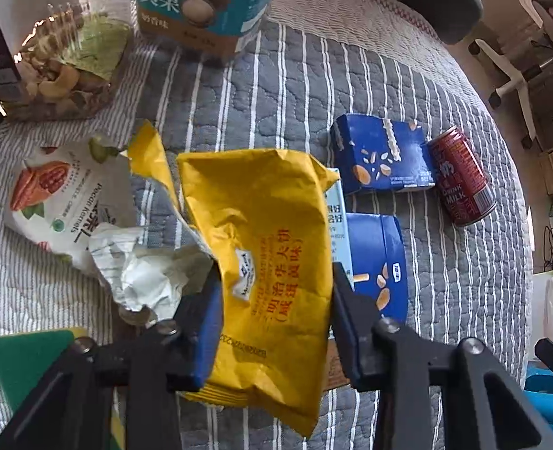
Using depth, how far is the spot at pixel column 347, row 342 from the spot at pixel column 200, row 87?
7.3 inches
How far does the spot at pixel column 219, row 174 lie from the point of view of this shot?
4.7 inches
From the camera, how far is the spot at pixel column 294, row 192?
4.3 inches
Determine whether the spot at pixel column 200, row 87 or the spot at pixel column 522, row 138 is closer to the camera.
The spot at pixel column 200, row 87
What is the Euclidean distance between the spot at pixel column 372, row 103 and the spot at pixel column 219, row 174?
7.4 inches
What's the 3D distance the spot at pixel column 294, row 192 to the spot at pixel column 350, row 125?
4.7 inches
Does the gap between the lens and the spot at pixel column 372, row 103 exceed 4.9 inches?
Yes
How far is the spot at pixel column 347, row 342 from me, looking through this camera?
3.2 inches
